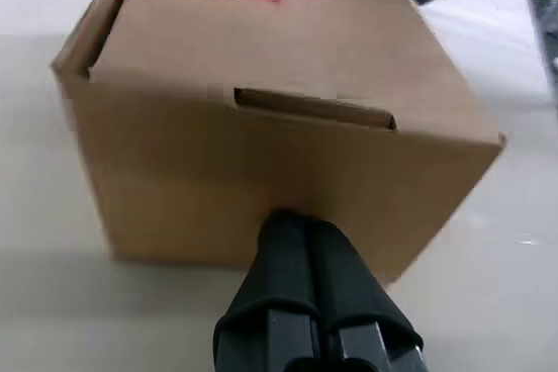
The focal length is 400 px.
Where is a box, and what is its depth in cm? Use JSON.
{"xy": [221, 110], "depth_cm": 7.2}
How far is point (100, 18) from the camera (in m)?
0.086
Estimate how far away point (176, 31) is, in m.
0.085
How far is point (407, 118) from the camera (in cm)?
8.0
